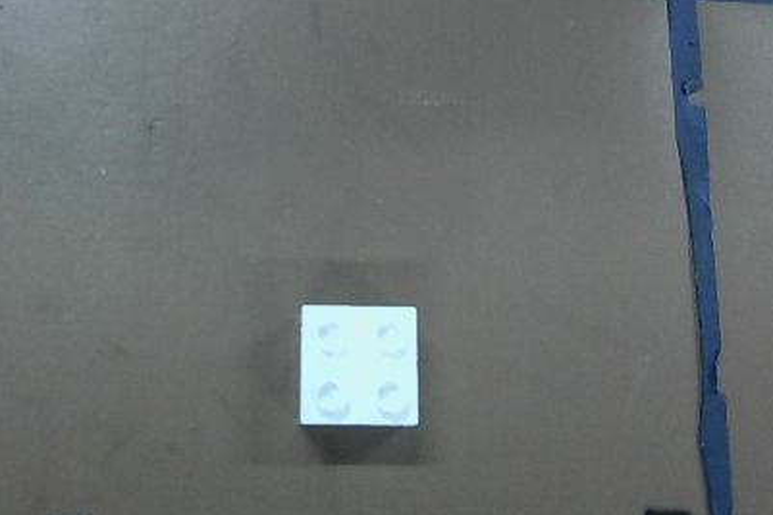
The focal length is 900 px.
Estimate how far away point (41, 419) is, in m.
0.254
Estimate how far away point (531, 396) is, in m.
0.263
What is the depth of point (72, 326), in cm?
26.1
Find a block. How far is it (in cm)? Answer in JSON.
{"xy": [359, 350], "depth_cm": 24.2}
